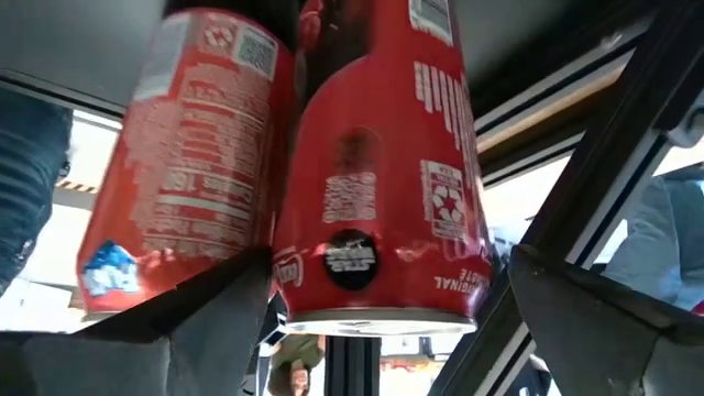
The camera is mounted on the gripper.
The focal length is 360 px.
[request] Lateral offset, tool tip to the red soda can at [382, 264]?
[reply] left: 0.5 cm
